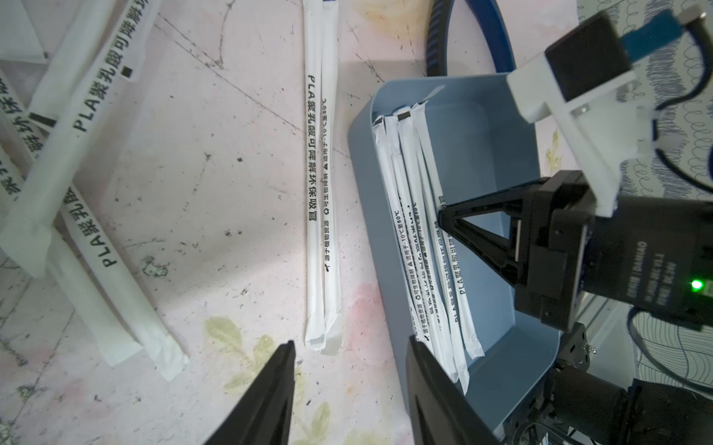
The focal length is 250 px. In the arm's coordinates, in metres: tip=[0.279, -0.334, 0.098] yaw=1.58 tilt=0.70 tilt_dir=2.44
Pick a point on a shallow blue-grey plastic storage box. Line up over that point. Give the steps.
Shallow blue-grey plastic storage box: pixel (481, 135)
Where the gripper would land: (293, 303)
Gap right in the picture ≈ 0.192 m
Gap up in the picture ≈ 0.136 m
Picture right, in the arm's axes = (cos(yaw), sin(yaw)) = (cos(1.58), sin(1.58)) = (-0.009, 1.000)
Picture up, in the arm's axes = (-sin(yaw), cos(yaw)) = (-1.000, -0.009)
Move = gap right · picture right + gap up · picture up = 0.192 · (-0.009, 1.000) + 0.136 · (-1.000, -0.009) = (-0.138, 0.191) m
Target = tip + move = (0.279, -0.334) + (-0.138, 0.191) = (0.141, -0.143) m
Length of the move = √((-0.138)² + 0.191²) = 0.236 m
Lined up already (within 0.02 m)? 0.236 ≥ 0.02, so no
